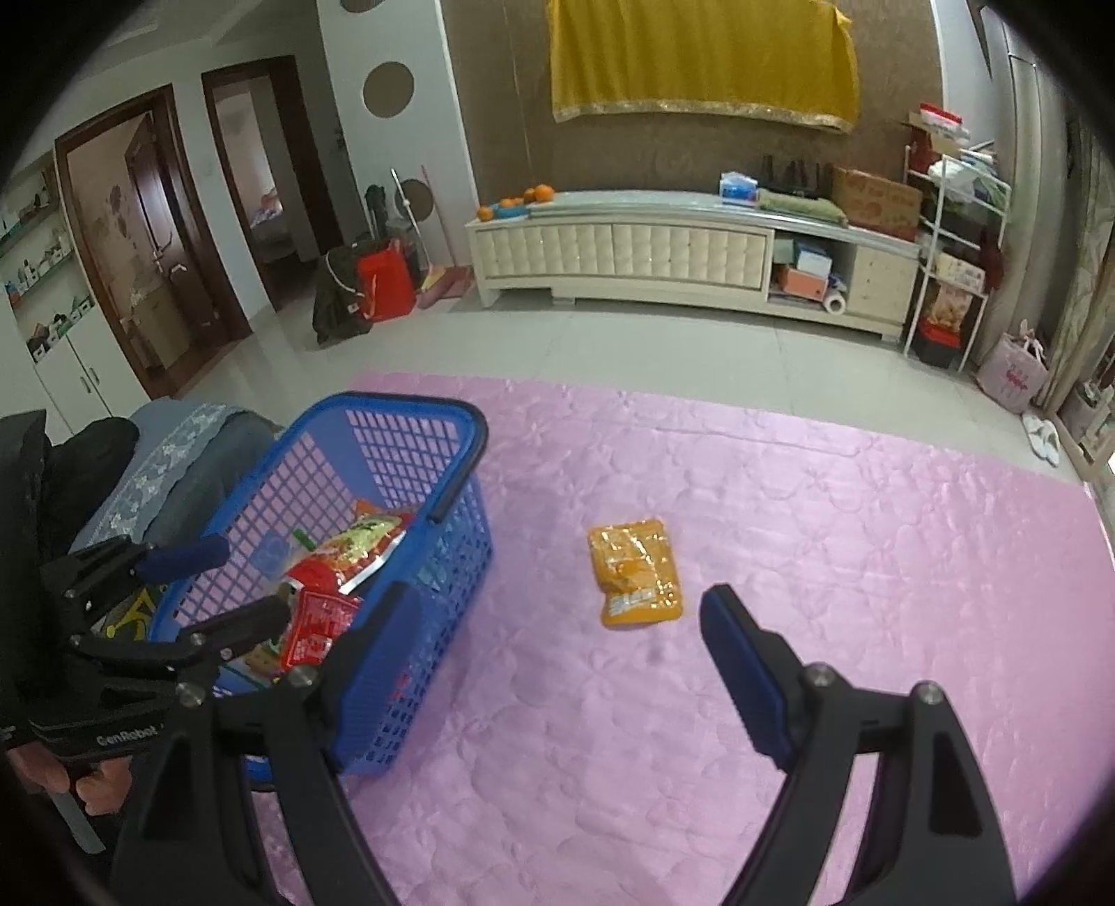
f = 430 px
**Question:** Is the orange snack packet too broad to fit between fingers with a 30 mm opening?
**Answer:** Yes.

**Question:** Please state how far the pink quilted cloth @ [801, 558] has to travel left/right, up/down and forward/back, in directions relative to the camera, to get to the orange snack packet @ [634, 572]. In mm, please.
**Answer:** 138 mm left, then 5 mm down, then 9 mm forward.

